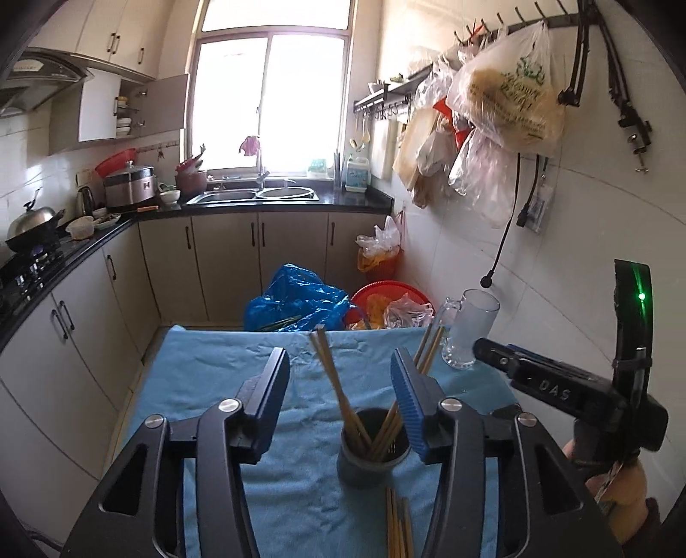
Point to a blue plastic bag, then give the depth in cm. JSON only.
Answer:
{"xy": [296, 300], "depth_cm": 87.4}

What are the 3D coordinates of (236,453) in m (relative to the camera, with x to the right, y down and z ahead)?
(-0.033, 0.053, 0.067)

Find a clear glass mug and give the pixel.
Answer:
(470,327)

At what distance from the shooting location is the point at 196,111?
137.8cm

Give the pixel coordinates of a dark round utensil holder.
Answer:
(369, 456)

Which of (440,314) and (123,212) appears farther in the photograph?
(123,212)

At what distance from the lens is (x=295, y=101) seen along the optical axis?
1.510 m

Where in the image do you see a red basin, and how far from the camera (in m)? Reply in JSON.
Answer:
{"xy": [392, 300], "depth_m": 0.992}

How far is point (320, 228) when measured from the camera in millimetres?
1365

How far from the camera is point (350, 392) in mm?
429

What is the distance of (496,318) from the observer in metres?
0.651

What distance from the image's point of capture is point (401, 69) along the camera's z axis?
1.051 meters

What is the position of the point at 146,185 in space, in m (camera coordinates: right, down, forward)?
(-1.085, -0.562, 1.093)

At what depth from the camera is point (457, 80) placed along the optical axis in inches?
15.27

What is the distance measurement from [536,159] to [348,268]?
116.2cm

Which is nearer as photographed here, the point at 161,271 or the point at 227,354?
the point at 227,354

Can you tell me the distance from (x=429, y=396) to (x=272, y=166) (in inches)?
76.01

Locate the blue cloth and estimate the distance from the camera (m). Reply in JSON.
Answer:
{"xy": [206, 386], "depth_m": 0.392}

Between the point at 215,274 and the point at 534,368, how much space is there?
1506 mm

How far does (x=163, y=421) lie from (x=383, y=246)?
1.186 meters

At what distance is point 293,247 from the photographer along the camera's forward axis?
4.563 feet

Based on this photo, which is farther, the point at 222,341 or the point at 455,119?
the point at 455,119
